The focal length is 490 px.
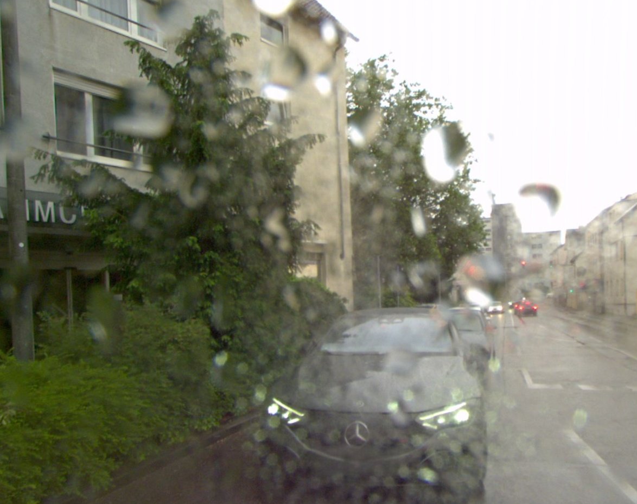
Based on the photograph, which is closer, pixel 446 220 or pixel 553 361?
pixel 553 361

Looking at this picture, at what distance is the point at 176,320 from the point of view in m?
6.21

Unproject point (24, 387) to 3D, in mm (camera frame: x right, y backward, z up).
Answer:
(-2584, -4528, -1224)

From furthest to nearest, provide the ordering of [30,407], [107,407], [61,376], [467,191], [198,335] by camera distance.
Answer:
[467,191]
[198,335]
[61,376]
[107,407]
[30,407]

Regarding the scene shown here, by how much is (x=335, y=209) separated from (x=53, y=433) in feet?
49.0

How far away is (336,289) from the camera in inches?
704

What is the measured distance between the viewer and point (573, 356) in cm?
1398

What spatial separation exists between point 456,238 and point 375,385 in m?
24.5

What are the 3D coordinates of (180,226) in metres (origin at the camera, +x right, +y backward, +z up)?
(-1.89, -7.24, 0.32)

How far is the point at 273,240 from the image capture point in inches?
307

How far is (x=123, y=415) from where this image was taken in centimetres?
472

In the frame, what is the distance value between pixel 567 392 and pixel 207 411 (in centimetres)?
641

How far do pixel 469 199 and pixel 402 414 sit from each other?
87.6ft

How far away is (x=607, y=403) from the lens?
743cm

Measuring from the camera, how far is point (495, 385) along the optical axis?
9.45 metres

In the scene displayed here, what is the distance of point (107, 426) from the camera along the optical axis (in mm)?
4210

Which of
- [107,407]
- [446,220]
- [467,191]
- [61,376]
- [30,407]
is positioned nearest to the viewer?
[30,407]

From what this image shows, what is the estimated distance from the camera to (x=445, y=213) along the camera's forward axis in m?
31.9

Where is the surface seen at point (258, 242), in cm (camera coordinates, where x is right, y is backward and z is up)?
(-83, -737, 11)

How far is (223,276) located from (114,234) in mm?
1842

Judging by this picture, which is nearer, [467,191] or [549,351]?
[549,351]

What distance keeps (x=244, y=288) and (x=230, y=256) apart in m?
0.59

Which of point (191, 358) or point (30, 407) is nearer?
point (30, 407)
